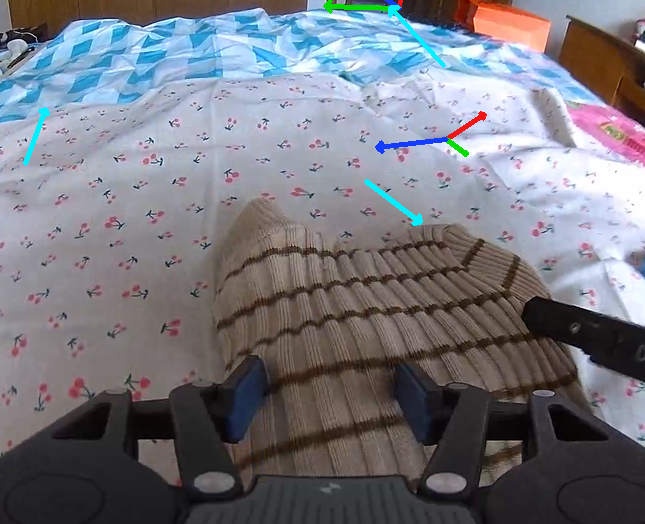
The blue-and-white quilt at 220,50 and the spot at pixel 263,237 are 50 centimeters apart.
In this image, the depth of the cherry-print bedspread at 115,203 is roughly 30 centimeters.
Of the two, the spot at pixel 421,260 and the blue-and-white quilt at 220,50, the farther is the blue-and-white quilt at 220,50.
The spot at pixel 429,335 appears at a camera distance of 18 centimeters.
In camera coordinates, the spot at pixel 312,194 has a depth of 32 centimeters.
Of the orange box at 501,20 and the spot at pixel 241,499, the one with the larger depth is the orange box at 501,20.
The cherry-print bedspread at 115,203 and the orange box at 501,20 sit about 110 centimeters from each other.
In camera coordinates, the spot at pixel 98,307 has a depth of 22 centimeters.
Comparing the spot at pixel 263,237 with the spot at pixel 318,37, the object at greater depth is the spot at pixel 318,37.
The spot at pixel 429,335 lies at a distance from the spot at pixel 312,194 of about 18 centimeters.
